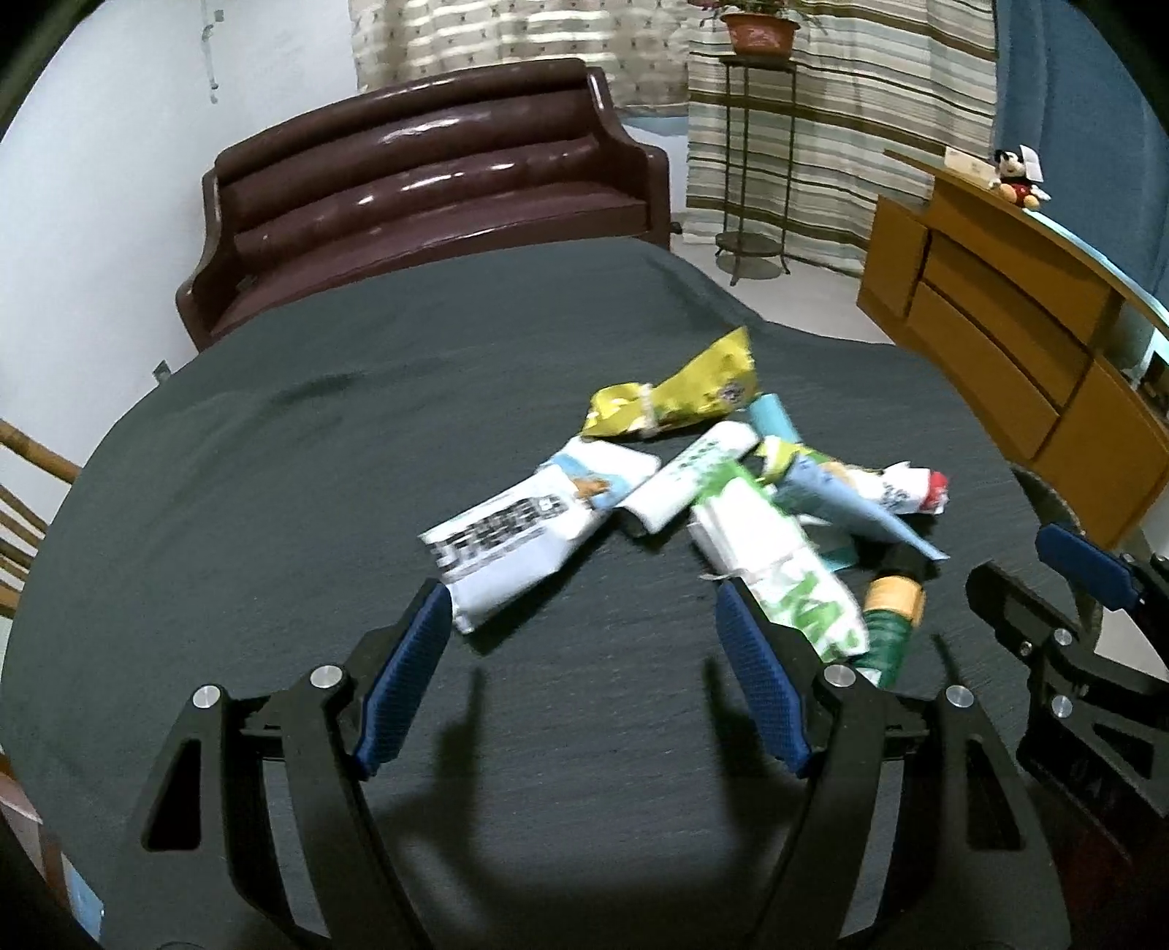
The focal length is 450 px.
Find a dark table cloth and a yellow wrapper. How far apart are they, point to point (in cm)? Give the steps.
Dark table cloth: pixel (582, 786), depth ~ 11.4 cm
Yellow wrapper: pixel (716, 381), depth ~ 20.3 cm
Offset in the image plane ~ 15.3 cm
Depth offset = 20.3 - 11.4 = 8.9 cm
Distance = sqrt(offset in the image plane**2 + depth offset**2) = sqrt(15.3**2 + 8.9**2) = 17.7 cm
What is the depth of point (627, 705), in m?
0.132
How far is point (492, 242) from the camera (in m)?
1.389
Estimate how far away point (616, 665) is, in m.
0.142
